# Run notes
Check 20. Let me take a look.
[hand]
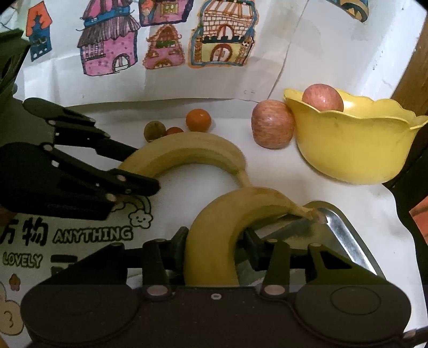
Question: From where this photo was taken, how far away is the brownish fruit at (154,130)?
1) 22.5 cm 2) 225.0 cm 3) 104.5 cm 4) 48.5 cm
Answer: 1) 22.5 cm

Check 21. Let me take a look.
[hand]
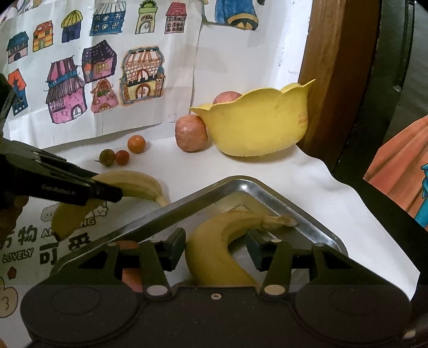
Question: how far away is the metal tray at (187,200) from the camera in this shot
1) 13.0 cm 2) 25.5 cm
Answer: 2) 25.5 cm

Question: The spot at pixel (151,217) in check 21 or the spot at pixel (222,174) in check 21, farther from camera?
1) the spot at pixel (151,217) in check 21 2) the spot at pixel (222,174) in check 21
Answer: 2) the spot at pixel (222,174) in check 21

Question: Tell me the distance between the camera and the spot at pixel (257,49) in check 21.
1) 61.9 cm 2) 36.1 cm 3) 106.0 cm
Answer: 2) 36.1 cm

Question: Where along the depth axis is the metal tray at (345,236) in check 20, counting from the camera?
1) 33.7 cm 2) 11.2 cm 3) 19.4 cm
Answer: 3) 19.4 cm

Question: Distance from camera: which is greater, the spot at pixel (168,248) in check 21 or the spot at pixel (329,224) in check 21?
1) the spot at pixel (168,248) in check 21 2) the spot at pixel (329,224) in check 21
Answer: 2) the spot at pixel (329,224) in check 21

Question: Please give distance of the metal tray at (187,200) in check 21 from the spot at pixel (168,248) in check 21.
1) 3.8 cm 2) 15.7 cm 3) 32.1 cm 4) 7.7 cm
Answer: 2) 15.7 cm

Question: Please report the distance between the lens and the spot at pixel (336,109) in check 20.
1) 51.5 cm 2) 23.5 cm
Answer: 2) 23.5 cm

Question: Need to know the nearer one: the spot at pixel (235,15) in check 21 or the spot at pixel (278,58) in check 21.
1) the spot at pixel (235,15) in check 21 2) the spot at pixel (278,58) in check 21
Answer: 1) the spot at pixel (235,15) in check 21

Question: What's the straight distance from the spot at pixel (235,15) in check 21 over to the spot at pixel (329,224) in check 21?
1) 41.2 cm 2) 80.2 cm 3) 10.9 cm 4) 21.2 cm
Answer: 1) 41.2 cm

